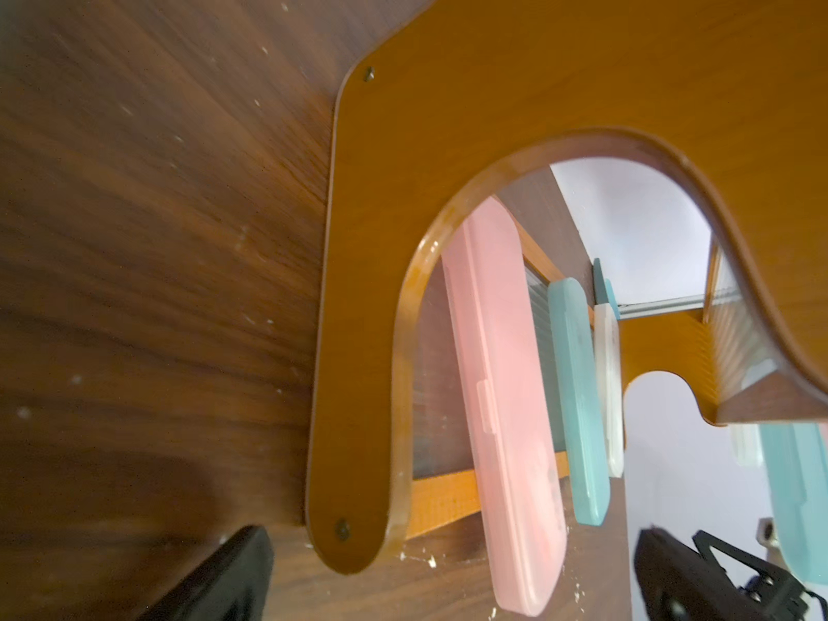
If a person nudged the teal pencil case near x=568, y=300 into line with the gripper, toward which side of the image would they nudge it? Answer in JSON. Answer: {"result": "left"}
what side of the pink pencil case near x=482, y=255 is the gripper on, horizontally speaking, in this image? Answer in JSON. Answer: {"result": "left"}
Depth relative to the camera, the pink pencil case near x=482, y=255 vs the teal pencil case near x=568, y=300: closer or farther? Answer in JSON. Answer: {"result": "closer"}
